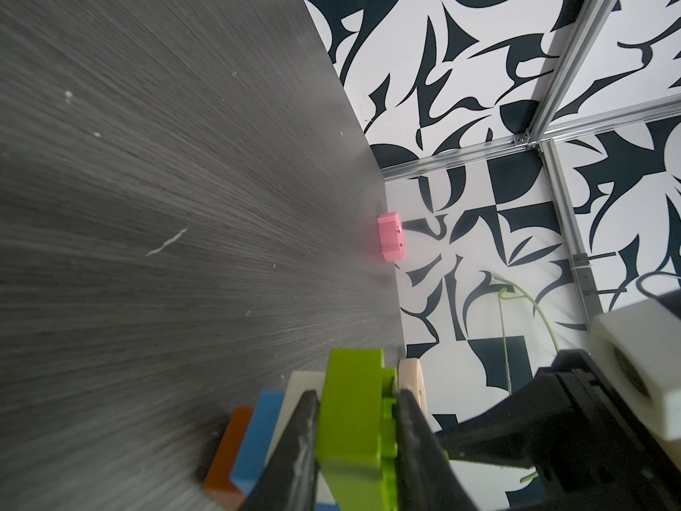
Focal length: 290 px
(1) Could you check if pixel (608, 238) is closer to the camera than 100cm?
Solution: Yes
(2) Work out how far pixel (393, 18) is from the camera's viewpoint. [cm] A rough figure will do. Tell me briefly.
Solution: Along the camera's viewing axis, pixel (393, 18) is 43cm out.
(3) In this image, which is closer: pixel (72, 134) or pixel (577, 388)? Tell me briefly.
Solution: Of pixel (577, 388) and pixel (72, 134), the one nearer the lens is pixel (72, 134).
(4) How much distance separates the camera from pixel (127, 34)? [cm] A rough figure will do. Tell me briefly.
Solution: Looking through the camera, pixel (127, 34) is about 12cm away.
